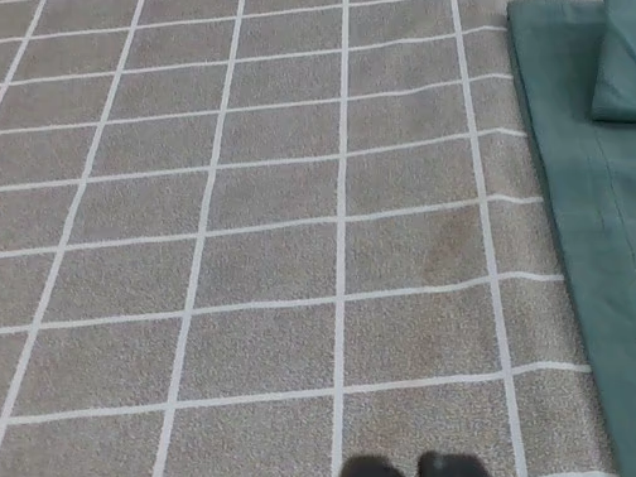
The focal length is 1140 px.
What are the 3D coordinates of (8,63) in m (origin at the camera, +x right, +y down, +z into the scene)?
(-0.132, -0.075, 0.498)

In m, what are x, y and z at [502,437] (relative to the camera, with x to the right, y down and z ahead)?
(0.048, 0.052, 0.295)

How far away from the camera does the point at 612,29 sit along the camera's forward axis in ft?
1.36

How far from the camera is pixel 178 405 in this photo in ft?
1.06

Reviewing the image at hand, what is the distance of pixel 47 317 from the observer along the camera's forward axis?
14.25 inches

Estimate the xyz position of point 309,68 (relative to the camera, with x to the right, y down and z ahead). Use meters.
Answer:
(-0.003, -0.069, 0.462)

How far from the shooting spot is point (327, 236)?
37.3 centimetres

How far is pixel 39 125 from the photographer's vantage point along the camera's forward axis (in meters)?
0.46

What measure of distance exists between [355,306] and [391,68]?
14.0 cm

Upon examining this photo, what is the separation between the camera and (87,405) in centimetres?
32.8

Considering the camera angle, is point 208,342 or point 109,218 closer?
point 208,342

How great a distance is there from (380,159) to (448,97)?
4.4 centimetres

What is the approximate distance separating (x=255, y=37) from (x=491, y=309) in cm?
20.5

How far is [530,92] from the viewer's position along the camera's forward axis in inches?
16.47

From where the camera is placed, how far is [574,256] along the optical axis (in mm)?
344

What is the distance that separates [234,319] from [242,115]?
0.387 ft

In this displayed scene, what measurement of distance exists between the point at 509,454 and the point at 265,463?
64mm

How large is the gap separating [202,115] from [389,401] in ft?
0.57

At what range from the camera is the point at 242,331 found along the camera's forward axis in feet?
1.13

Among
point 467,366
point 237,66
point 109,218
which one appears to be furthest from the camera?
point 237,66

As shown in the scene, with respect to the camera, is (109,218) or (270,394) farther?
(109,218)

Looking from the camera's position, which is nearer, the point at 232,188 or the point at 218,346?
the point at 218,346

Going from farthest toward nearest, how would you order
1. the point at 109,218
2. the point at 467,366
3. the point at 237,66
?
the point at 237,66 > the point at 109,218 > the point at 467,366
